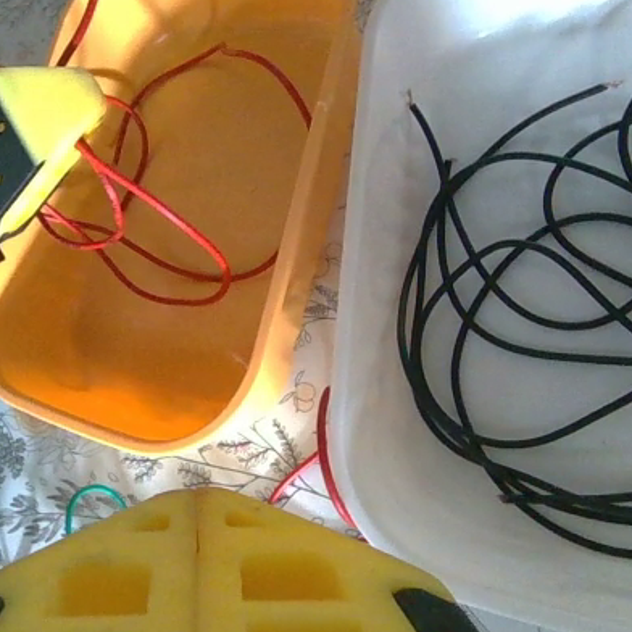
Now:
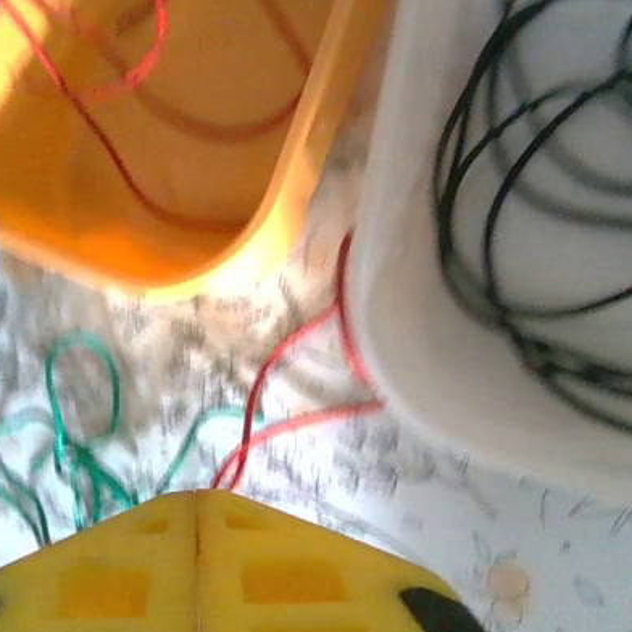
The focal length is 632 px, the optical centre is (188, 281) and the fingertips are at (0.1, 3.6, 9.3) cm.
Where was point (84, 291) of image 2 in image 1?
[96, 439]
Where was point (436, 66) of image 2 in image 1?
[389, 225]
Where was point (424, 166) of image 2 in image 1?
[390, 315]
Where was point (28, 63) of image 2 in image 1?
[30, 239]
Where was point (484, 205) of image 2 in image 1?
[448, 346]
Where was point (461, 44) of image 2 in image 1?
[410, 205]
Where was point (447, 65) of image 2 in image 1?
[399, 224]
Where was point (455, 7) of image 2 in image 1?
[401, 173]
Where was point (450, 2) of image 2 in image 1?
[396, 169]
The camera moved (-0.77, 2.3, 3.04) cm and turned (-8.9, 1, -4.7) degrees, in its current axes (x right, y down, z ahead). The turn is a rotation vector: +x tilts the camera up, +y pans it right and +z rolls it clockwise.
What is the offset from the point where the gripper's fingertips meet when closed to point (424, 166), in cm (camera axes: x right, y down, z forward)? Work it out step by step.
Match in image 1: (390, 315)
Lens distortion: small
With the camera's turn undone = (390, 315) rotated by (8.9, -1, 4.7) degrees = (379, 233)
Disparity in y = 233 - 166 = 67 px
Pixels from centre = 233 - 281 = -48 px
Depth = (focal length · move down - pixels from centre · move ahead) / disparity = (632 · 2.3 - (-48) · 3.04) / 67 = (1453.6 - (-145.92)) / 67 = 1599.52 / 67 = 23.9 cm
Right of the camera = (x - centre x) · depth / focal length = (424 - 188) · 23.9 / 632 = 8.9 cm
Down from the camera = (y - centre y) · depth / focal length = (166 - 281) · 23.9 / 632 = -4.3 cm
From the fingertips = (right, down, depth) - fingertips = (8.9, -4.3, 23.9) - (0.1, 3.6, 9.3) = (8.8, -7.9, 14.6) cm
Between the fingers? no
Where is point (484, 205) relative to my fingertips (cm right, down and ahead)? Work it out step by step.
Match in image 1: (448, 346)
Lens distortion: small
With the camera's turn undone = (448, 346) rotated by (8.9, -1, 4.7) degrees = (431, 268)
Disparity in y = 268 - 205 = 63 px
Pixels from centre = 268 - 281 = -13 px
Depth = (focal length · move down - pixels from centre · move ahead) / disparity = (632 · 2.3 - (-13) · 3.04) / 63 = (1453.6 - (-39.52)) / 63 = 1493.12 / 63 = 23.7 cm
Right of the camera = (x - centre x) · depth / focal length = (484 - 188) · 23.7 / 632 = 11.1 cm
Down from the camera = (y - centre y) · depth / focal length = (205 - 281) · 23.7 / 632 = -2.9 cm
From the fingertips = (right, down, depth) - fingertips = (11.1, -2.9, 23.7) - (0.1, 3.6, 9.3) = (11.0, -6.5, 14.4) cm
Between the fingers? no
